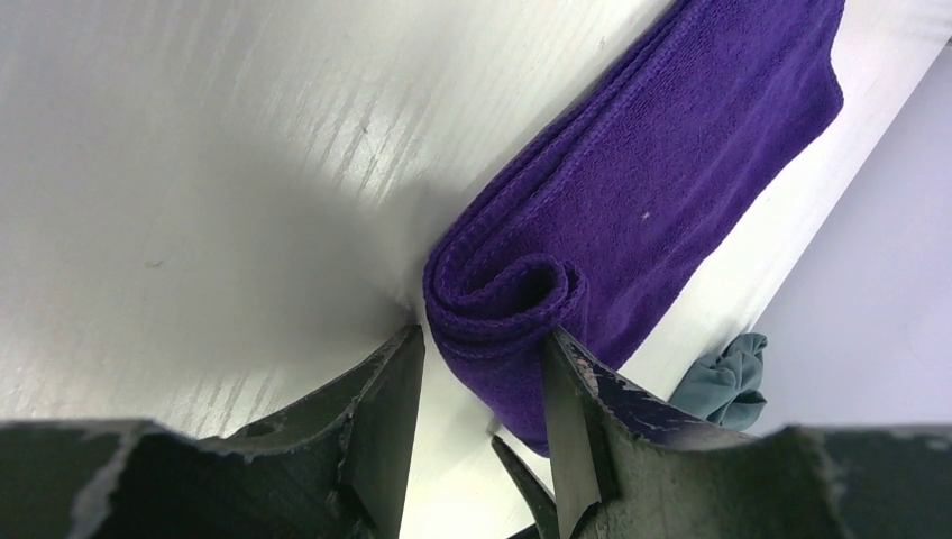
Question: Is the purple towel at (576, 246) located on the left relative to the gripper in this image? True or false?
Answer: False

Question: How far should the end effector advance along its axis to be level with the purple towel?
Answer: Looking down the gripper's axis, the fingertips are behind the purple towel by 1.4 inches.

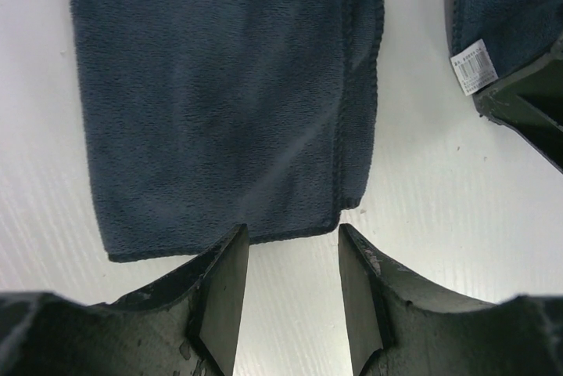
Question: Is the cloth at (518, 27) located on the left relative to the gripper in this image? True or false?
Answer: False

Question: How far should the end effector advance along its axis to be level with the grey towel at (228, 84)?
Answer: Looking down the gripper's axis, the fingertips are behind the grey towel at (228, 84) by 2.4 inches.

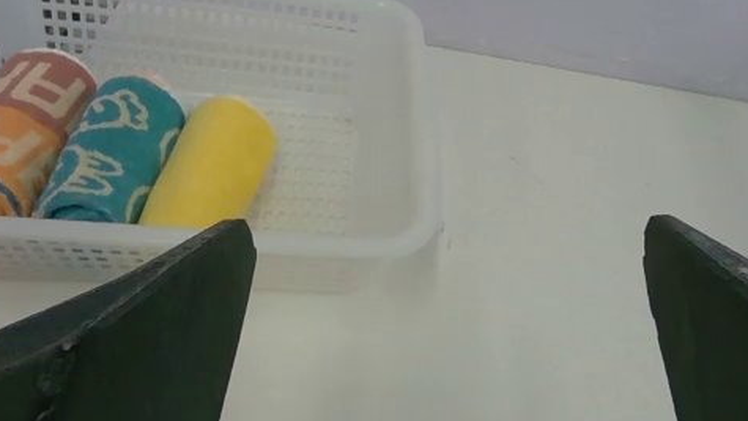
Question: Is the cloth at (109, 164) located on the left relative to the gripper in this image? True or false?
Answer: True

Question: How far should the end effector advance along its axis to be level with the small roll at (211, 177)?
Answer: Looking down the gripper's axis, the fingertips are behind the small roll at (211, 177) by 7.6 inches.

